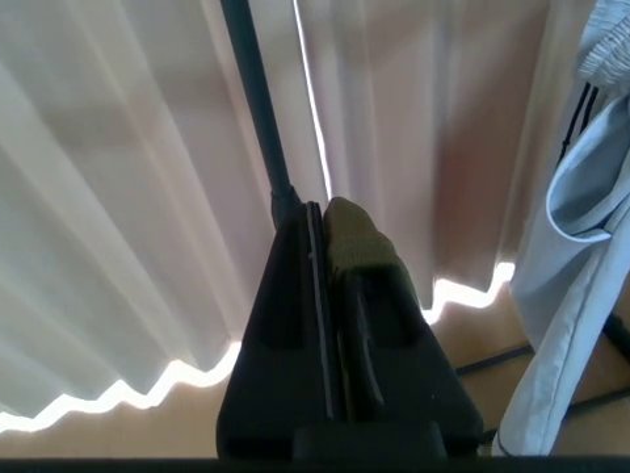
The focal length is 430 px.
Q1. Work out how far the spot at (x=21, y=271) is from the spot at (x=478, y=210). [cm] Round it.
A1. About 96cm.

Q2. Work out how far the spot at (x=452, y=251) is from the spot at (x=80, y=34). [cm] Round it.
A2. About 89cm.

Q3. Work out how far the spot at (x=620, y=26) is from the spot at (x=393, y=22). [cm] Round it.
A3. About 30cm.

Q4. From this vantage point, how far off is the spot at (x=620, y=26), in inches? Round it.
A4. About 16in.

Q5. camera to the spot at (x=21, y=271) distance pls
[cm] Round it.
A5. About 79cm.

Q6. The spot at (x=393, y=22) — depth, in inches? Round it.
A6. About 25in.

